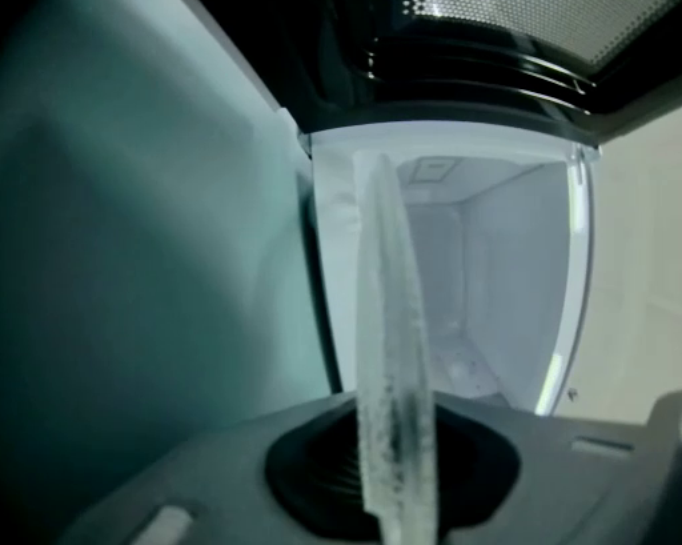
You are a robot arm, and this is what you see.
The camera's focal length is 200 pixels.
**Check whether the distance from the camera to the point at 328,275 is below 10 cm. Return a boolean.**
False

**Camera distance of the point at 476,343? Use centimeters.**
~30.4 cm.

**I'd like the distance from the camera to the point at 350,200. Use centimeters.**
~14.9 cm.

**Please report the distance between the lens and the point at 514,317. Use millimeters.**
~192 mm.

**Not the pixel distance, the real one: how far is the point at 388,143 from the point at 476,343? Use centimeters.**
~35.5 cm.

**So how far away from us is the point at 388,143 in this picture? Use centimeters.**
~12.9 cm.

